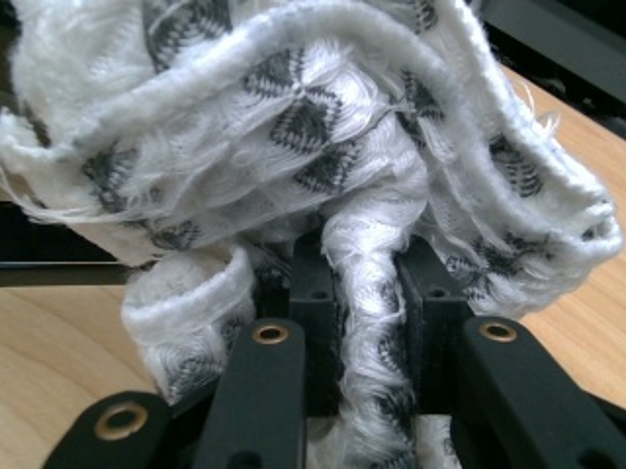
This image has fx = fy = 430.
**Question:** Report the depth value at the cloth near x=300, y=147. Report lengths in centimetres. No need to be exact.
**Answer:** Around 8 cm

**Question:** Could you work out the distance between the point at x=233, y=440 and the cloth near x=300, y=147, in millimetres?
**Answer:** Around 50 mm

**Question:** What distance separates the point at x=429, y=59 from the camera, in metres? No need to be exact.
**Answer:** Around 0.08 m

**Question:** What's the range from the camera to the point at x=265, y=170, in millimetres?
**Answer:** Around 79 mm

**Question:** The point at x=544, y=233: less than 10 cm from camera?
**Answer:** Yes

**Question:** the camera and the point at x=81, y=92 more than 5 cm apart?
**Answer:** Yes

